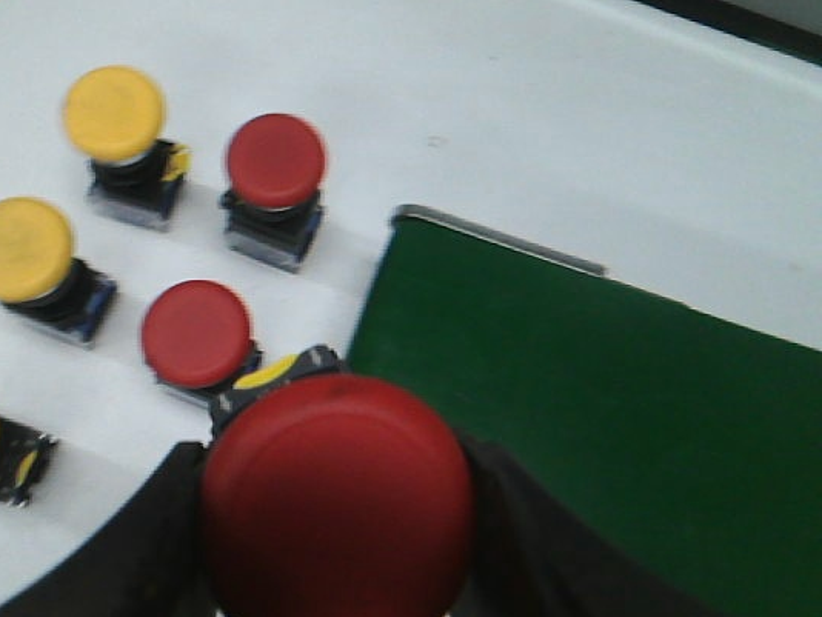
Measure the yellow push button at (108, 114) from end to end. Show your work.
Actual span ≈ 3.6 cm
Endpoints: (63, 114), (163, 114)
Span in pixels = 163 − 63 = 100 px
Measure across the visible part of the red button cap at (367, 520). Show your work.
Actual span ≈ 3.8 cm
Endpoints: (202, 520), (471, 520)
Span in pixels = 471 − 202 = 269 px
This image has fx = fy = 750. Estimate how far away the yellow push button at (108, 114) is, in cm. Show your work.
Depth = focal length × actual span ÷ span in pixels = 750 × 3.6 ÷ 100 = 27.0 cm
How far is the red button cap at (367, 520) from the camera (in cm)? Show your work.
Depth = focal length × actual span ÷ span in pixels = 750 × 3.8 ÷ 269 = 10.6 cm
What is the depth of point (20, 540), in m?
0.31
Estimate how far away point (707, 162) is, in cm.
37.4
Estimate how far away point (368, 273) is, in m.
0.35
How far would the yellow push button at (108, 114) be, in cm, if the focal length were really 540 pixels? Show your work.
Depth = focal length × actual span ÷ span in pixels = 540 × 3.6 ÷ 100 = 19.4 cm
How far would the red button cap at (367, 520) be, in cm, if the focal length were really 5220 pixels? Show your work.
Depth = focal length × actual span ÷ span in pixels = 5220 × 3.8 ÷ 269 = 73.7 cm
